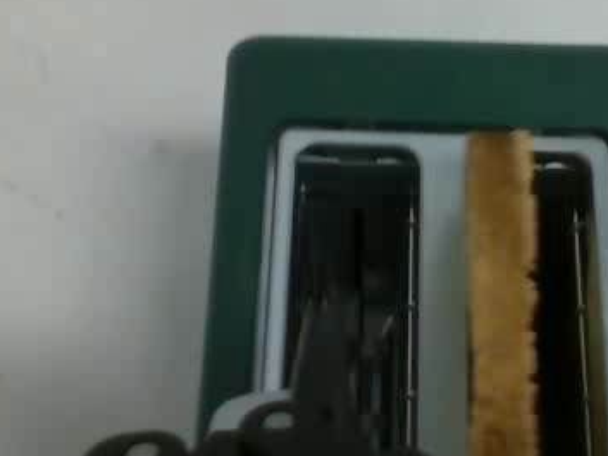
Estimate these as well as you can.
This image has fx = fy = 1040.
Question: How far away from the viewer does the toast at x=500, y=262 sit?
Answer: The depth is 25 cm.

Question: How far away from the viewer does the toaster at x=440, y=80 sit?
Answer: The depth is 31 cm.

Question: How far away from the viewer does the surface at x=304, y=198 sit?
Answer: The depth is 32 cm.

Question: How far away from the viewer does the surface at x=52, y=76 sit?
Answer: The depth is 50 cm.

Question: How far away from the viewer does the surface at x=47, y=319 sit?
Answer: The depth is 46 cm.

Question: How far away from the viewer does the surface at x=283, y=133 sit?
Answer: The depth is 30 cm.

